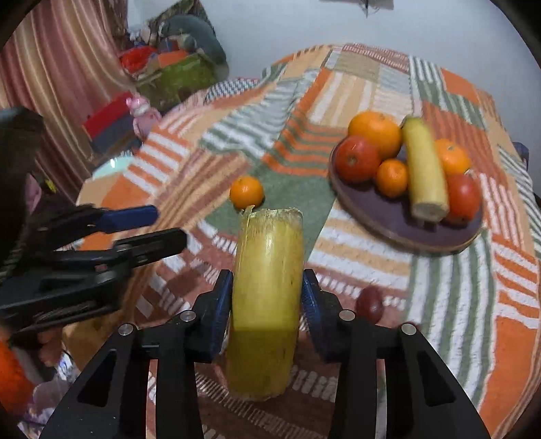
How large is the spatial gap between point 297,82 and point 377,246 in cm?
34.0

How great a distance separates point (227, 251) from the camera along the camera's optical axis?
180 mm

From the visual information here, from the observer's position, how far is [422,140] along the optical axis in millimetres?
155

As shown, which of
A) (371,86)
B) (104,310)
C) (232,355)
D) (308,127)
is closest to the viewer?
(104,310)

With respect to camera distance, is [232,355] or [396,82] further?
[396,82]

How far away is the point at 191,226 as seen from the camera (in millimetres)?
186

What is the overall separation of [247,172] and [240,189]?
0.05 metres

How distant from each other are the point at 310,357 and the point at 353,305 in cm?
4.7

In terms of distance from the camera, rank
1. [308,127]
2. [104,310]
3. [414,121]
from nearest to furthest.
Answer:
[104,310] → [414,121] → [308,127]

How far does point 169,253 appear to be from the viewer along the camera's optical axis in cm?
12.2

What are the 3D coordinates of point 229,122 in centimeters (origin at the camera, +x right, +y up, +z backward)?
(-6.3, 15.3, -30.4)

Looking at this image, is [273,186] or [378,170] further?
[273,186]

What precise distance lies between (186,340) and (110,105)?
39.57 inches

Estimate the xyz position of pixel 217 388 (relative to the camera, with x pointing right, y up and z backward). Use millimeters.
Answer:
(-34, -111, -103)

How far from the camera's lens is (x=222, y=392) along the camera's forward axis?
0.10 m

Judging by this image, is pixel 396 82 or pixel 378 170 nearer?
pixel 378 170

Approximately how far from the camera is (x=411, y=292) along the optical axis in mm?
126

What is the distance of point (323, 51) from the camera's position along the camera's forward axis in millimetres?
379

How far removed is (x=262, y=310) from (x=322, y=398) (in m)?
0.07

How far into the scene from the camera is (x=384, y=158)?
201mm

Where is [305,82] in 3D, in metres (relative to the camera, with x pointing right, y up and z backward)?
(0.067, 0.254, -0.331)

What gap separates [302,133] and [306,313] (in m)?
0.25

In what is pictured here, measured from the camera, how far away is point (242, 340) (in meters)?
0.09
